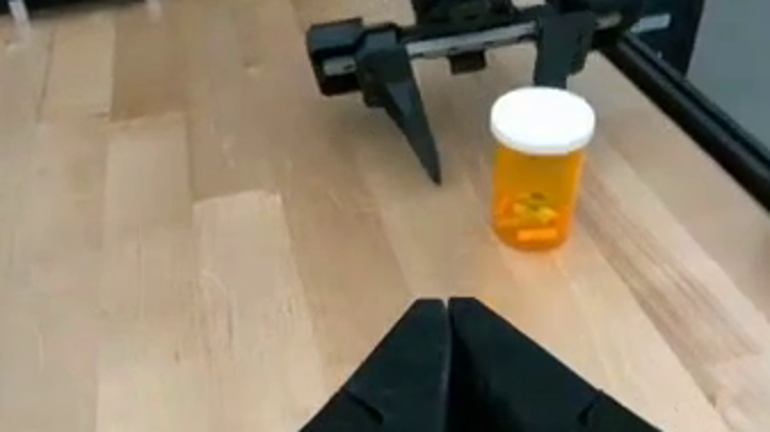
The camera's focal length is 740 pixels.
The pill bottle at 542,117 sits 329 mm from the camera.
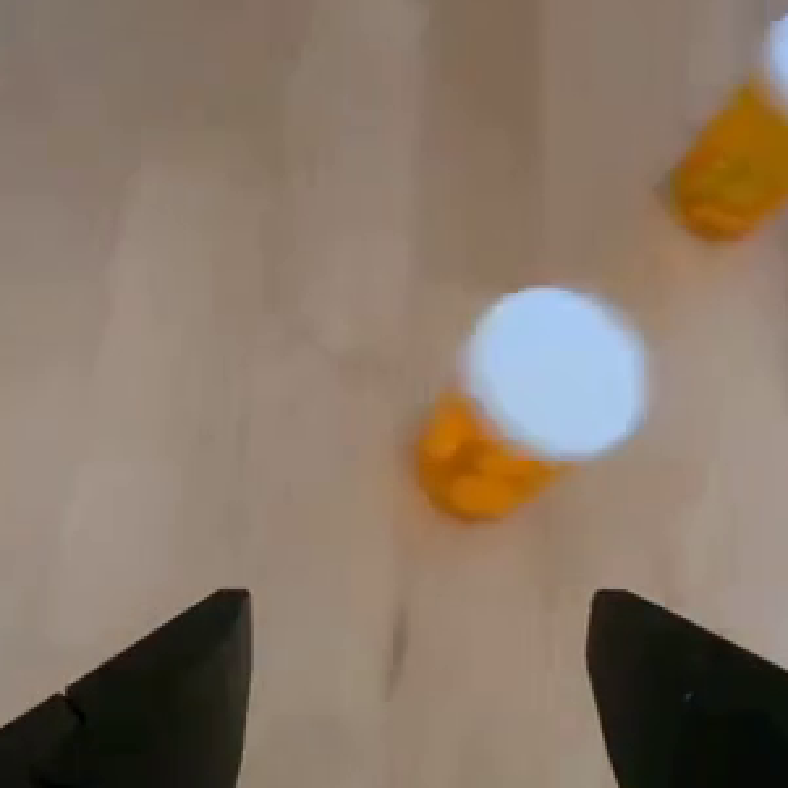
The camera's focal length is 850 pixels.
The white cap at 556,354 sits 207 mm from the camera.
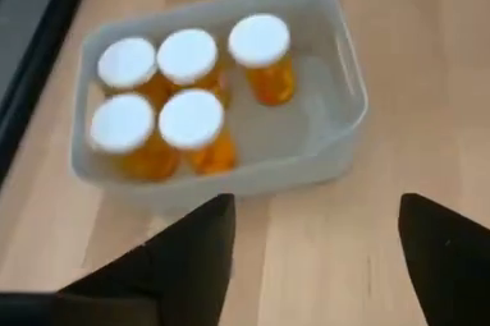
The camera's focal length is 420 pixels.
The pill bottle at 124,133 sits 282 mm from the camera.
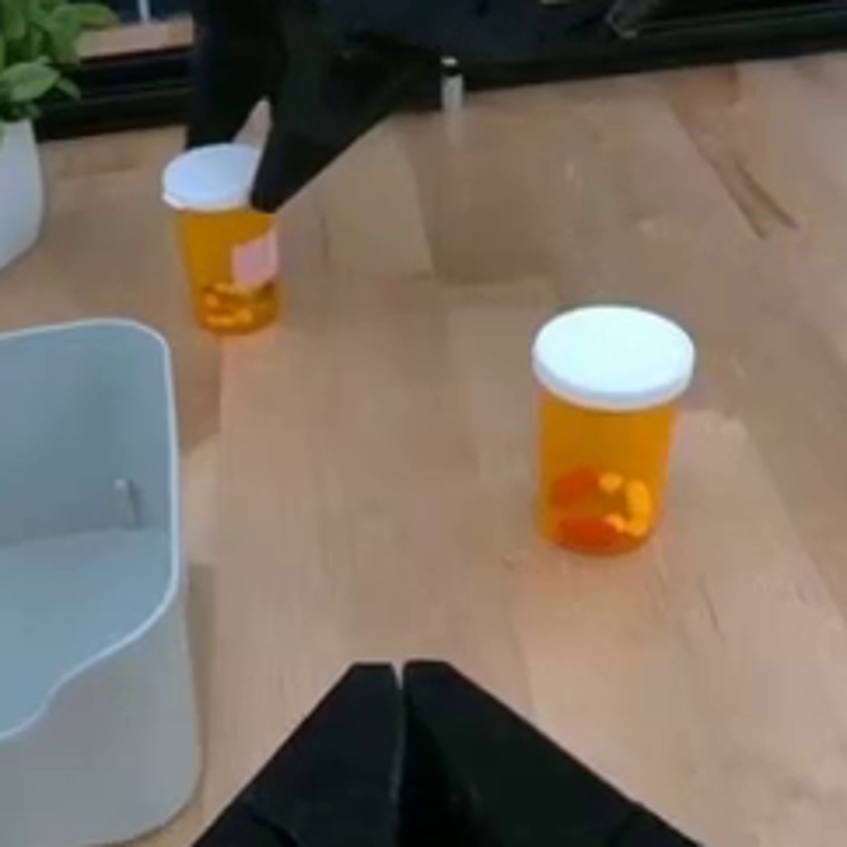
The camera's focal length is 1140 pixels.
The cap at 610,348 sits 333 mm from the camera.
